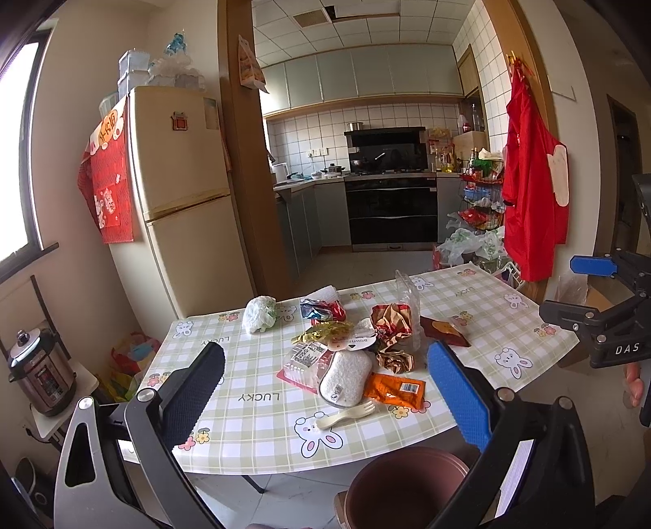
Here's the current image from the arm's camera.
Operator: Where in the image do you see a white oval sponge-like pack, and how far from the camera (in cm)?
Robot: <346, 376>, 47 centimeters
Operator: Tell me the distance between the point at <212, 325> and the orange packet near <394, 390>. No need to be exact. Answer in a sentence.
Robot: A string stretched from the point at <212, 325> to the orange packet near <394, 390> would measure 60 centimeters.
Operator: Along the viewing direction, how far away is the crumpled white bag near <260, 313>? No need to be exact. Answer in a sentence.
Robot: The camera's distance to the crumpled white bag near <260, 313> comes out to 69 centimeters.
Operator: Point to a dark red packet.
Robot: <443, 331>
